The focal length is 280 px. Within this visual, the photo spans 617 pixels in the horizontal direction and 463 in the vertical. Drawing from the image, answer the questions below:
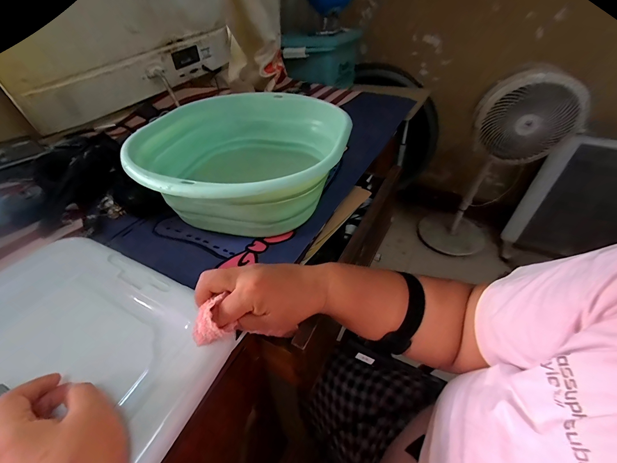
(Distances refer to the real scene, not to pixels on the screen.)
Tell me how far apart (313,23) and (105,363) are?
46.07 inches

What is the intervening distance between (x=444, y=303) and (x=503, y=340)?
6.7 cm

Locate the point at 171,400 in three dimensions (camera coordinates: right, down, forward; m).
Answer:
(-0.134, 0.165, 0.278)

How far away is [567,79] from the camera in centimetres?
85.9

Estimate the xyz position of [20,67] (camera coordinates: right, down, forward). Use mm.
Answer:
(-531, -303, 525)

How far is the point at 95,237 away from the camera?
44.1 centimetres

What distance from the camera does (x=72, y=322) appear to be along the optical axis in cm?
32.7

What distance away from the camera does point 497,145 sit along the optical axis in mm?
976

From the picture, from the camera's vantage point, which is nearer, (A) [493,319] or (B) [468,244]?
(A) [493,319]

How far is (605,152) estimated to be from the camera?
1235 millimetres

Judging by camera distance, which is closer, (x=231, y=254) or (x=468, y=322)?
(x=468, y=322)

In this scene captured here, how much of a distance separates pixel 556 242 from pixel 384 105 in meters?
1.181

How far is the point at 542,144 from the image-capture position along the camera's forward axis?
968 mm

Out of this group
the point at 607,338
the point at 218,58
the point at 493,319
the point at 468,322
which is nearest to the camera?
the point at 607,338

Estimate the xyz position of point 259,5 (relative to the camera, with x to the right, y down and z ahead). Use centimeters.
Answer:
(-13.0, -59.5, 75.0)

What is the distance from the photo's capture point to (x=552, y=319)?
0.781 feet

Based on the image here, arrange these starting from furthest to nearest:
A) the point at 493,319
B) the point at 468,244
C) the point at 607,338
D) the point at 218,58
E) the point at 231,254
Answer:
the point at 468,244 → the point at 218,58 → the point at 231,254 → the point at 493,319 → the point at 607,338

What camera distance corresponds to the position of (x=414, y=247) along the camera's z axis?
57.20 inches

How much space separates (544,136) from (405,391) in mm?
974

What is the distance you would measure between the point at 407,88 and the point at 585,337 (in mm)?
1324

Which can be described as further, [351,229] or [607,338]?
[351,229]

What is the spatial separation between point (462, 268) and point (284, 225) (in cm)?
126.6

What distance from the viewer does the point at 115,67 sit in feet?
1.996
